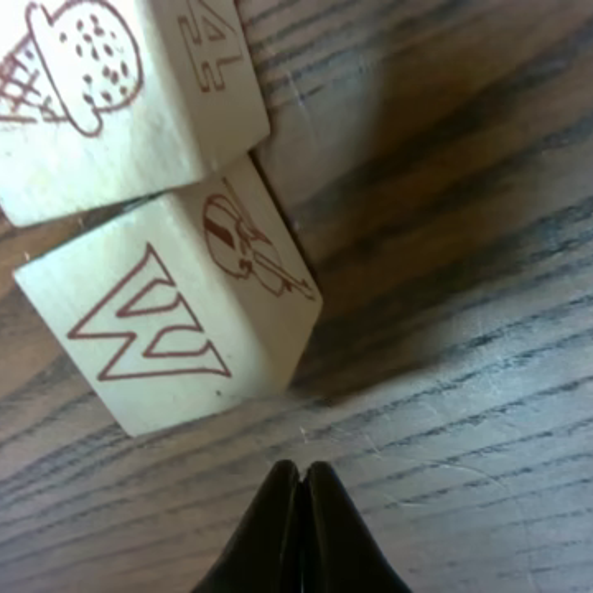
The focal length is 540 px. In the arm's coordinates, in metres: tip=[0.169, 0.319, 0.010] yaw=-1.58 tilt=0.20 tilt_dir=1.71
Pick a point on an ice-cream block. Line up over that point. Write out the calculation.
Ice-cream block: pixel (101, 91)
Where the gripper would land: (317, 420)
Gap right in the picture ≈ -0.021 m
Gap up in the picture ≈ 0.068 m
Picture right, in the arm's axes = (cos(yaw), sin(yaw)) = (cos(-1.58), sin(-1.58)) = (-0.009, -1.000)
Picture up, in the arm's axes = (-sin(yaw), cos(yaw)) = (1.000, -0.009)
Move = gap right × picture right + gap up × picture up = -0.021 × (-0.009, -1.000) + 0.068 × (1.000, -0.009) = (0.068, 0.020) m
Target = tip + move = (0.169, 0.319) + (0.068, 0.020) = (0.237, 0.339) m
Length of the move = √(0.068² + 0.020²) = 0.071 m
Lined up to begin with (within 0.02 m)? 0.071 ≥ 0.02, so no
